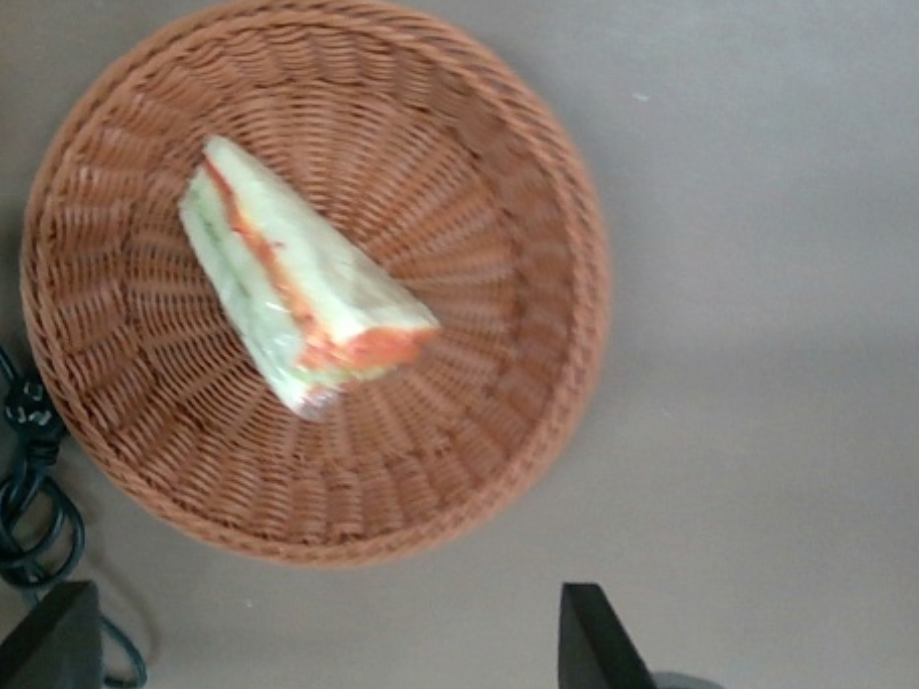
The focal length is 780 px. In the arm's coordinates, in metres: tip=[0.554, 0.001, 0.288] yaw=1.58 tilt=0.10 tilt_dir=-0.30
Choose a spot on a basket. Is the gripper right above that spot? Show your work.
Basket: at (404, 131)
Where the gripper would land: (376, 354)
Offset right in the image ≈ 0.013 m
Offset up in the image ≈ 0.095 m
Image right, in the arm's axes = (cos(yaw), sin(yaw)) = (cos(1.58), sin(1.58)) = (-0.009, 1.000)
Image up, in the arm's axes = (-sin(yaw), cos(yaw)) = (-1.000, -0.009)
Move = offset right × image right + offset up × image up = 0.013 × (-0.009, 1.000) + 0.095 × (-1.000, -0.009) = (-0.095, 0.012) m
Target = tip + move = (0.554, 0.001) + (-0.095, 0.012) = (0.459, 0.013) m
Distance to move = √((-0.095)² + 0.012²) = 0.096 m
Lined up (within 0.02 m)? 0.096 ≥ 0.02, so no
